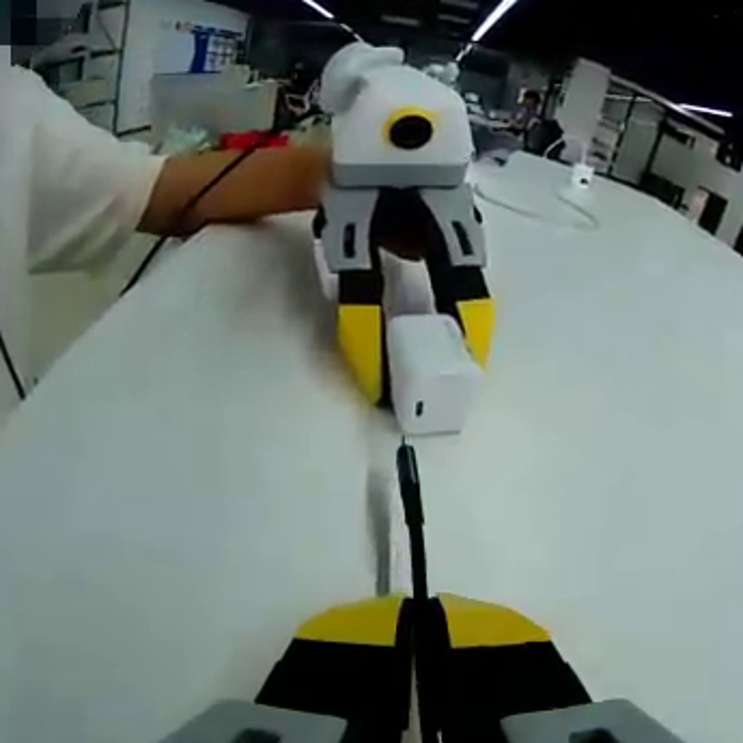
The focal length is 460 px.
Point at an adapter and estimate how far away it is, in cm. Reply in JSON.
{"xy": [429, 375], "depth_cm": 18.3}
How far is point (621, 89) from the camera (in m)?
4.729
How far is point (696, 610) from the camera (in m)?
0.152
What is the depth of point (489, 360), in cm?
26.7
